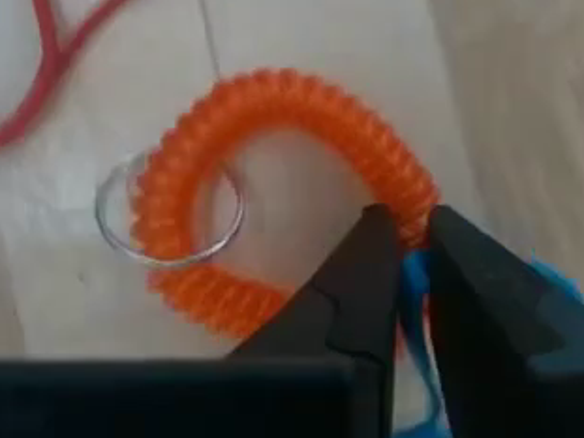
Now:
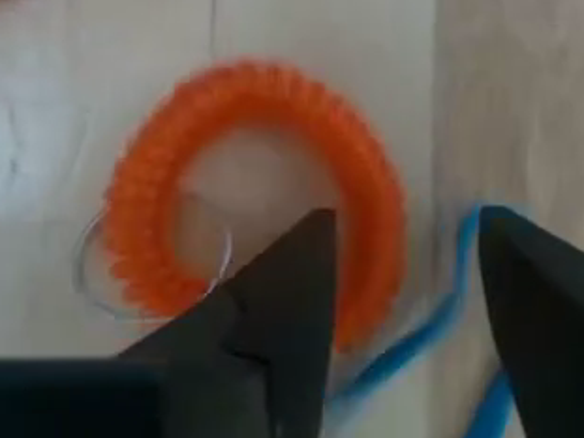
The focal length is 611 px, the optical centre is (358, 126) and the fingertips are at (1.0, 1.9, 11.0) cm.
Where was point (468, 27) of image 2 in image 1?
[471, 22]
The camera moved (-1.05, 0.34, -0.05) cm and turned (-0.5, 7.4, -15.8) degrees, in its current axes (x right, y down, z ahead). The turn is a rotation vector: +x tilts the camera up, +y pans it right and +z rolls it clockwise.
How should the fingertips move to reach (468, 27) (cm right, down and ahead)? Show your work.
Same point in image 1: (471, 22)
Lens distortion: small
With the camera's turn undone = (471, 22) rotated by (0.5, -7.4, 15.8) degrees = (416, 42)
Disparity in x = 416 − 468 = -52 px
Pixels from centre = 416 − 358 = 58 px
Depth = (focal length × move right − pixels from centre × move ahead) / disparity = (611 × (-1.05) − 58 × (-0.05)) / (-52) = (-641.55 − (-2.9)) / (-52) = -638.65 / (-52) = 12.3 cm
Right of the camera = (x − centre x) × depth / focal length = (468 − 358) × 12.3 / 611 = 2.2 cm
Down from the camera = (y − centre y) × depth / focal length = (27 − 126) × 12.3 / 611 = -2.0 cm
Offset = (right, down, depth) − fingertips = (2.2, -2.0, 12.3) − (1.0, 1.9, 11.0) = (1.2, -3.9, 1.3) cm
Between the fingers? no
